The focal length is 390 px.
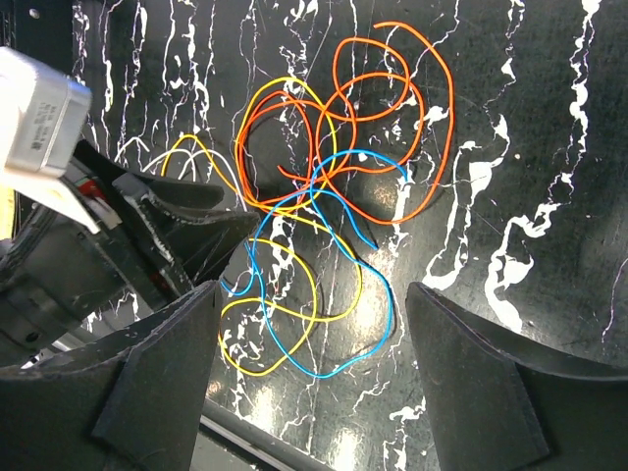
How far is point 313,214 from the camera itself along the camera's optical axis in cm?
29.9

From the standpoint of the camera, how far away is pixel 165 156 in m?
0.378

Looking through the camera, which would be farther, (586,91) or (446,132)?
(446,132)

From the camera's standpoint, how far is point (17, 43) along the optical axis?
1.192 feet

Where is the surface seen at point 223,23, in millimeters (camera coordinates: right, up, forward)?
(-80, 183, 322)

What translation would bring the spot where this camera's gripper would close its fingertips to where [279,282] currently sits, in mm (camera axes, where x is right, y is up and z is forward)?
(-31, -16, 175)

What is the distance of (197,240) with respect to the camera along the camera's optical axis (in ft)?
0.797

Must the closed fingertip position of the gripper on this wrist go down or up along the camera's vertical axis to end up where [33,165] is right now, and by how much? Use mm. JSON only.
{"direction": "up", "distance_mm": 51}

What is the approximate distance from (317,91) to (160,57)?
18.3 centimetres

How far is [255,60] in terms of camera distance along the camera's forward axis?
31.0cm

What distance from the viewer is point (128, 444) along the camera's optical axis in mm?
76

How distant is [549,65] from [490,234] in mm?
99

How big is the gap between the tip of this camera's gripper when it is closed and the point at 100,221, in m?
0.112

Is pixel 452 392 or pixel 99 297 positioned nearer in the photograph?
pixel 452 392

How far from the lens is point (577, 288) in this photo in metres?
0.217

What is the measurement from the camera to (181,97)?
1.172 ft

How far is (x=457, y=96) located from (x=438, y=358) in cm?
18.3

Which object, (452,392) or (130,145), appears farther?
(130,145)

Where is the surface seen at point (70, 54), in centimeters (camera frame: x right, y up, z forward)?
(-26.3, 19.7, 40.3)

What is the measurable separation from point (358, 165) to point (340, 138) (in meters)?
0.025

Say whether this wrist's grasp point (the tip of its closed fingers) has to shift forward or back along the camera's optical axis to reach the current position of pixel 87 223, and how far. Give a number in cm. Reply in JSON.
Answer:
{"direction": "forward", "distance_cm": 3.4}

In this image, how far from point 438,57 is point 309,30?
101 millimetres

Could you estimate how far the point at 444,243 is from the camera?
0.825ft

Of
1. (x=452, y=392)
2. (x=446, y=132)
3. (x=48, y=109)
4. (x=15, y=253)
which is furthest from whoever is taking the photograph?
(x=446, y=132)

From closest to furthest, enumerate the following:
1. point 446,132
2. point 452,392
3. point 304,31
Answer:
1. point 452,392
2. point 446,132
3. point 304,31

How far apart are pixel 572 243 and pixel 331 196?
157 mm

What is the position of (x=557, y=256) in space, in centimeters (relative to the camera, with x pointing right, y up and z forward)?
(13.8, -1.0, 21.9)
